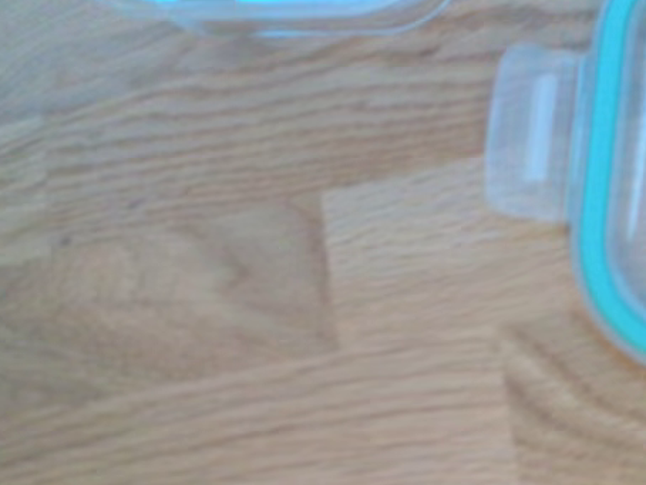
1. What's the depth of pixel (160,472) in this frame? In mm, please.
The distance from the camera to pixel (160,472) is 280 mm.
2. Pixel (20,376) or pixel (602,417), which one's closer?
For pixel (602,417) versus pixel (20,376), closer to the camera is pixel (602,417).
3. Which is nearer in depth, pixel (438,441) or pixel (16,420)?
Between pixel (438,441) and pixel (16,420), the one more in the foreground is pixel (438,441).
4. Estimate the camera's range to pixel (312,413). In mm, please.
In this image, the depth of pixel (312,413) is roughly 266 mm.
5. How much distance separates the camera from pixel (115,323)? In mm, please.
From the viewpoint of this photo, pixel (115,323) is 293 mm away.
